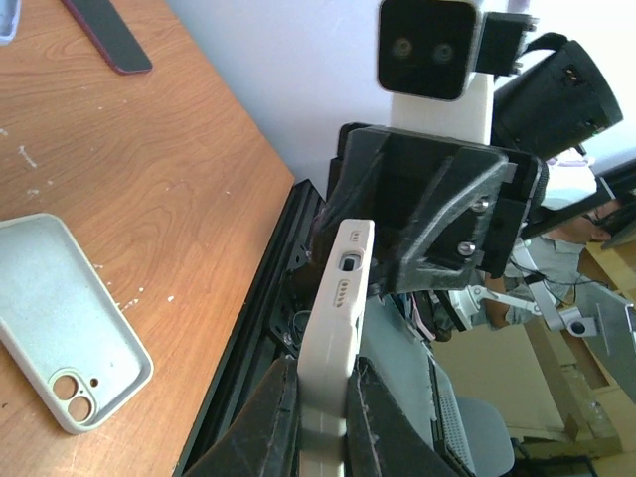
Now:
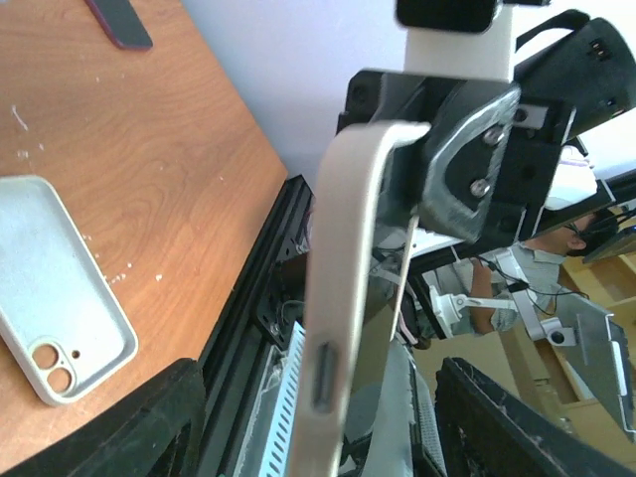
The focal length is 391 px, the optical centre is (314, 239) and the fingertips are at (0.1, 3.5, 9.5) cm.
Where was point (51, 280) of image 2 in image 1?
[66, 313]
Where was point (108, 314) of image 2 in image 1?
[123, 340]
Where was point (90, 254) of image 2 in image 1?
[102, 283]
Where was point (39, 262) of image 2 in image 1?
[53, 296]
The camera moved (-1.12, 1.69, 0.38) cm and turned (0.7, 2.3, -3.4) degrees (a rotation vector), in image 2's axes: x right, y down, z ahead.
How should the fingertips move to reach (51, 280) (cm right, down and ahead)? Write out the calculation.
Same point in image 1: (66, 313)
Lens distortion: small
With the camera's turn undone = (66, 313) rotated by (-0.7, -2.3, 3.4) degrees = (39, 304)
Disparity in y = 304 - 280 = 24 px
Pixels from centre = 304 - 239 = 65 px
Depth = (focal length * move down - pixels from centre * move ahead) / disparity = (391 * 1.69 - 65 * 0.38) / 24 = (660.79 - 24.7) / 24 = 636.09 / 24 = 26.5 cm
Right of the camera ~ -18.2 cm
Down from the camera ~ 2.8 cm
From the fingertips = (right, down, depth) - fingertips = (-18.2, 2.8, 26.5) - (0.1, 3.5, 9.5) = (-18.3, -0.7, 17.0) cm
Between the fingers? no
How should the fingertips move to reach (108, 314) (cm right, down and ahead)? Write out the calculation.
Same point in image 1: (123, 340)
Lens distortion: small
With the camera's turn undone = (123, 340) rotated by (-0.7, -2.3, 3.4) degrees = (97, 335)
Disparity in y = 335 - 314 = 21 px
Pixels from centre = 335 - 239 = 96 px
Depth = (focal length * move down - pixels from centre * move ahead) / disparity = (391 * 1.69 - 96 * 0.38) / 21 = (660.79 - 36.48) / 21 = 624.31 / 21 = 29.7 cm
Right of the camera ~ -15.8 cm
Down from the camera ~ 5.8 cm
From the fingertips = (right, down, depth) - fingertips = (-15.8, 5.8, 29.7) - (0.1, 3.5, 9.5) = (-15.9, 2.3, 20.2) cm
Between the fingers? no
